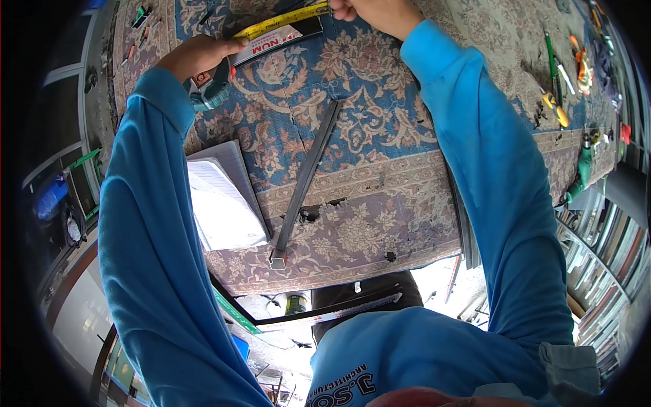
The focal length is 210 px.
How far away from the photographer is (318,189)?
13.24 inches

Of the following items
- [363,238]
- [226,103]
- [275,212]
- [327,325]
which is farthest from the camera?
[327,325]

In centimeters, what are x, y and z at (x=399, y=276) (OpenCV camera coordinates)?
(15.0, 21.0, 53.8)

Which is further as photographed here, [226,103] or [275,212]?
[275,212]

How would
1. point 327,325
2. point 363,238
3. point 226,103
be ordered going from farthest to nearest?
point 327,325
point 363,238
point 226,103

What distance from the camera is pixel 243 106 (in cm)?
26.6

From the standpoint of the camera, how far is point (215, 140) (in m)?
0.282

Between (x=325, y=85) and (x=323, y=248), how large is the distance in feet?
0.925

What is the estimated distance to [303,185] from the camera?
0.324 m

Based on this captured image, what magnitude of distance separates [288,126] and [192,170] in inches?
6.82

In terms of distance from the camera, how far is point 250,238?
0.351m

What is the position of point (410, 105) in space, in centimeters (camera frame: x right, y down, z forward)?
(10.0, -14.4, 28.5)

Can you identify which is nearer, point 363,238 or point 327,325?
point 363,238

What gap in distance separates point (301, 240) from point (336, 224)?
0.240 ft

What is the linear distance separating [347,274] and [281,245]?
0.509ft

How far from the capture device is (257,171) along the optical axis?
313mm

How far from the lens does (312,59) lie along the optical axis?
0.813 feet

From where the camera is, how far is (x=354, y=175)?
0.331 m

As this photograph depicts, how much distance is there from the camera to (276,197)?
337 mm

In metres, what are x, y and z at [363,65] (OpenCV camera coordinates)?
(0.027, -0.194, 0.255)

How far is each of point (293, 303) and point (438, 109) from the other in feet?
5.202

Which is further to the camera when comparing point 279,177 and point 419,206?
point 419,206

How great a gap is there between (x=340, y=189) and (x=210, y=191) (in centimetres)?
20.1
